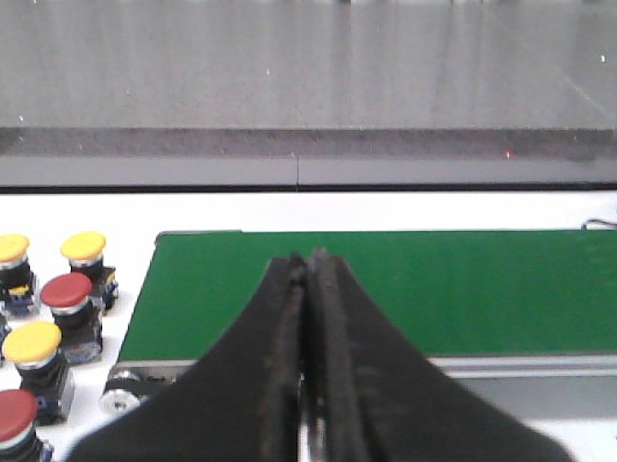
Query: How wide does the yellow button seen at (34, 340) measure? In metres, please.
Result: 0.038 m
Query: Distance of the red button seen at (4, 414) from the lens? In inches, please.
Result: 14.1 in
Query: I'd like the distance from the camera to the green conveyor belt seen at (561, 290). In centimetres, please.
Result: 46.2 cm
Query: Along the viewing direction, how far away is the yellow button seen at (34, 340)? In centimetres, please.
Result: 41.0 cm
